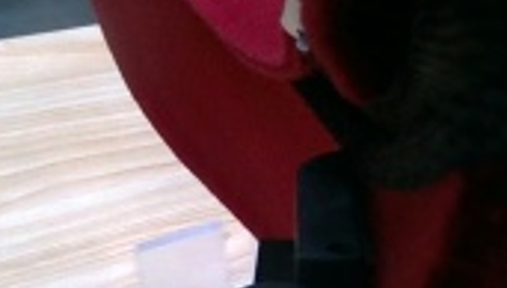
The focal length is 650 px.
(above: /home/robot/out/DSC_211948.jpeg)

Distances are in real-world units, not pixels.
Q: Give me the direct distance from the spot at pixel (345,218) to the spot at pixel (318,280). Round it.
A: 1 centimetre
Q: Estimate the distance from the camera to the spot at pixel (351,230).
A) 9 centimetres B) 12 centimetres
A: A
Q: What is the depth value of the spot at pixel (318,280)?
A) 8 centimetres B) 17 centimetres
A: A
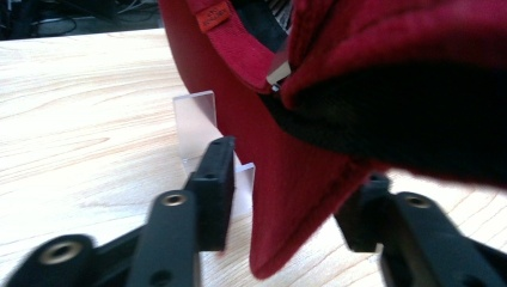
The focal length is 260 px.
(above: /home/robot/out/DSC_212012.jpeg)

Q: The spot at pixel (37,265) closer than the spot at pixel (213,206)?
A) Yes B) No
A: A
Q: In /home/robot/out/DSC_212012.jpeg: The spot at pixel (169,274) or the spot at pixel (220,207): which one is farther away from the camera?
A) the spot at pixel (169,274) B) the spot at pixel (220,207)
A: B
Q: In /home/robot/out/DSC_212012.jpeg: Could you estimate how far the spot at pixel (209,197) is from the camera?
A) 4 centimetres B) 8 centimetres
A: B
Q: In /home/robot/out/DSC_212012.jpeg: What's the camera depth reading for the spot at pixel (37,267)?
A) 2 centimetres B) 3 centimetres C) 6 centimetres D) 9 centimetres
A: C
